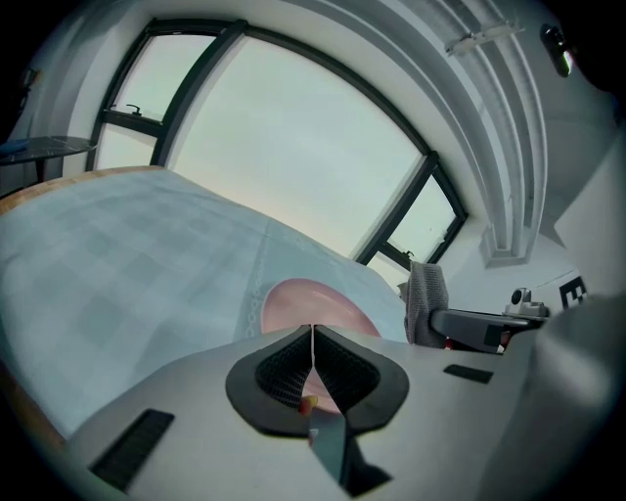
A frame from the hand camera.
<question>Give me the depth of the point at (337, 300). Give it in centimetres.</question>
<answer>33.4 centimetres.</answer>
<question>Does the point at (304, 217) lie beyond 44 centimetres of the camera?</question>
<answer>Yes.</answer>
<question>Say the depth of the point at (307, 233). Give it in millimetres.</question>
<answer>1050 millimetres.</answer>
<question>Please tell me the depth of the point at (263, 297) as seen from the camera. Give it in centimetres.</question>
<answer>24.7 centimetres.</answer>
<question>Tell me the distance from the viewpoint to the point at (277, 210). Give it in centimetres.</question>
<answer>94.0 centimetres.</answer>
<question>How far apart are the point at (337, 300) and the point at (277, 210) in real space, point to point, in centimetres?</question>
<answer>77.6 centimetres.</answer>
